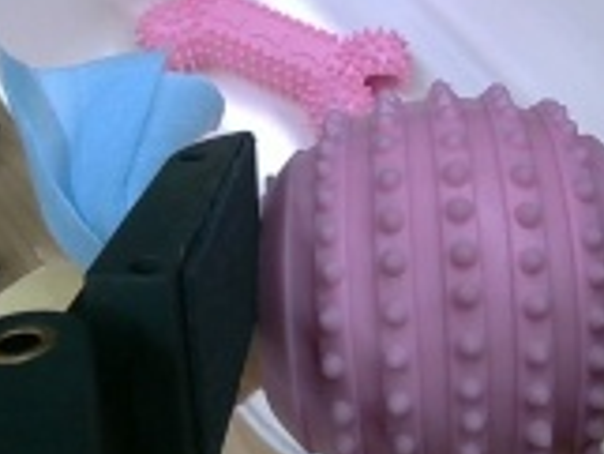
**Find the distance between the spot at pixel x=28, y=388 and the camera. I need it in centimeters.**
around 6.6 centimetres

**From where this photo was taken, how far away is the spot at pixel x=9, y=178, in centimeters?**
around 36.9 centimetres

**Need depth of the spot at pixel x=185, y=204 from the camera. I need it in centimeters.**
around 8.5 centimetres

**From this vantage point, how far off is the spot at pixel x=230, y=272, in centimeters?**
around 8.8 centimetres

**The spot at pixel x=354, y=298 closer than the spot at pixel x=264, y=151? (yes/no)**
yes

